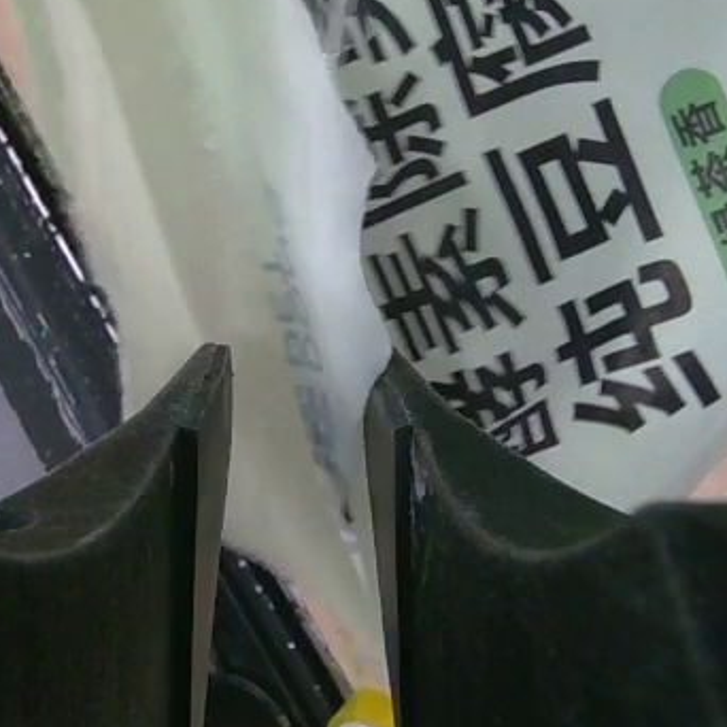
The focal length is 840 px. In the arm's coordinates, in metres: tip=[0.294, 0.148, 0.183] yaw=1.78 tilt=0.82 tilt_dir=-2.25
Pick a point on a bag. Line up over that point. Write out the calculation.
Bag: at (632, 18)
Where the gripper would land: (309, 350)
Error right in the image ≈ 0.040 m
Error up in the image ≈ 0.059 m
Image right, in the arm's axes = (cos(yaw), sin(yaw)) = (cos(1.78), sin(1.78)) = (-0.208, 0.978)
Image up, in the arm's axes = (-sin(yaw), cos(yaw)) = (-0.978, -0.208)
Move = error right × image right + error up × image up = 0.040 × (-0.208, 0.978) + 0.059 × (-0.978, -0.208) = (-0.066, 0.027) m
Target = tip + move = (0.294, 0.148) + (-0.066, 0.027) = (0.228, 0.175) m
Length of the move = √((-0.066)² + 0.027²) = 0.071 m
Lined up to begin with (within 0.02 m)? 0.071 ≥ 0.02, so no
